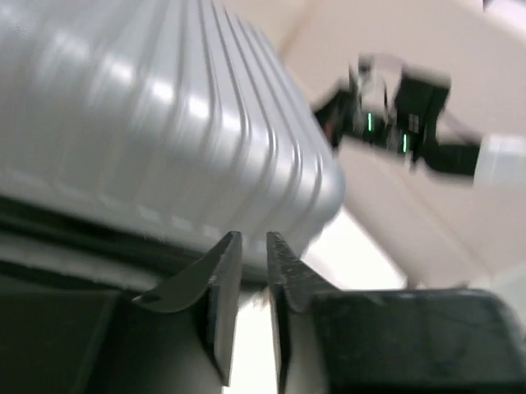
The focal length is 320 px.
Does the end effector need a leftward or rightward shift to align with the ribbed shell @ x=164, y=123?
left

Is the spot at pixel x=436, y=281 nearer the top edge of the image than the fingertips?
no

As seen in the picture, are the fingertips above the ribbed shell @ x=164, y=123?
no

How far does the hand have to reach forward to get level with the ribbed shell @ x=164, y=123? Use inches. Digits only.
2.7

